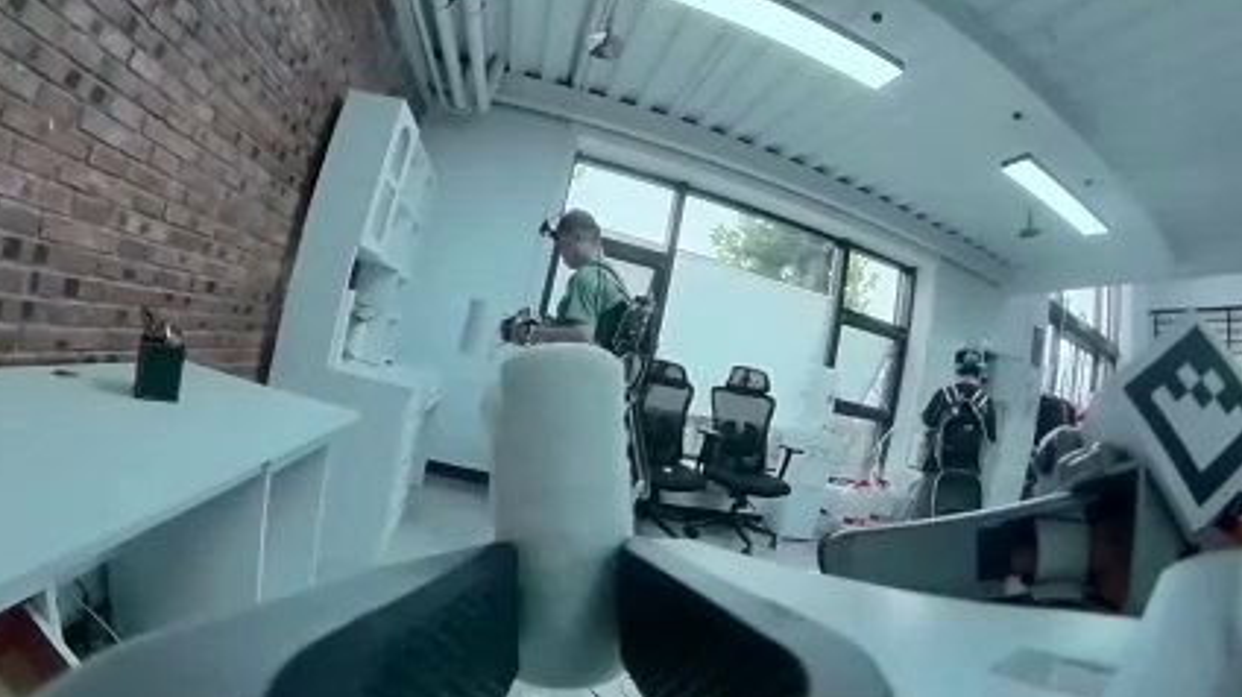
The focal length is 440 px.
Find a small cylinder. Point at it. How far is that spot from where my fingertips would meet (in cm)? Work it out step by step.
Where the fingertips would meet: pixel (590, 531), depth ≈ 11.0 cm
Small cylinder: pixel (563, 455), depth ≈ 10.2 cm
Ahead = object depth - fingertip depth = 10.2 - 11.0 = -0.8 cm
Right of the fingertips ≈ -0.7 cm
Down from the fingertips ≈ -2.3 cm
Distance = sqrt(ahead^2 + right^2 + down^2) = sqrt((-0.8)^2 + (-0.7)^2 + (-2.3)^2) = 2.5 cm
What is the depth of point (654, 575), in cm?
8.5
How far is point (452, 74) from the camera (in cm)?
236.8
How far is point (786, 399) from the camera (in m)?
3.45
